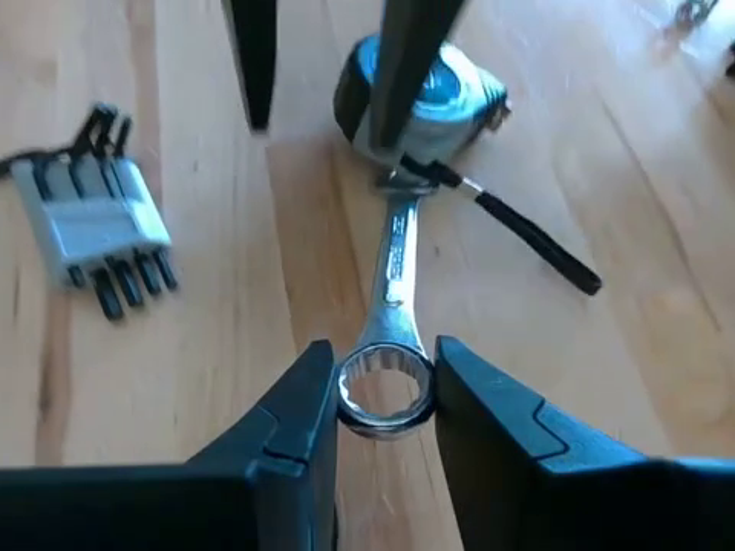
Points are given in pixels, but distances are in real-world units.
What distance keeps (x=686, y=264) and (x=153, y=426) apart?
0.23 m

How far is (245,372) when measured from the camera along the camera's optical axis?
0.17 m

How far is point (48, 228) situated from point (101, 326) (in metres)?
0.04

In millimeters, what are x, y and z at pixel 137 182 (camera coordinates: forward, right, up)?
(187, -89, 36)

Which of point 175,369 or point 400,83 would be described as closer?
point 400,83

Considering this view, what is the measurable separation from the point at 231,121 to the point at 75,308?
10.3 cm

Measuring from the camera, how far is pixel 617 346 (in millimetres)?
202

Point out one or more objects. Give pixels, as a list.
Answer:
- silver wrench [391,306]

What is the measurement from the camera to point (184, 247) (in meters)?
0.19

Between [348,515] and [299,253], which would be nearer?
[348,515]

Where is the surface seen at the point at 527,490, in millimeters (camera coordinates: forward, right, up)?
(62, 20, -26)

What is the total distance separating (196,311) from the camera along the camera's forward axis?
0.588 ft

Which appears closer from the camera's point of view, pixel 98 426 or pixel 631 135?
pixel 98 426

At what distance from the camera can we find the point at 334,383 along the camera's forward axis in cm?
8.7

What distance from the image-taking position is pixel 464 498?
0.271 feet

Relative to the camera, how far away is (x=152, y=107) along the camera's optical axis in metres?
0.21

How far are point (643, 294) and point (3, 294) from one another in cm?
25.2

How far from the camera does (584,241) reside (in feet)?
0.73
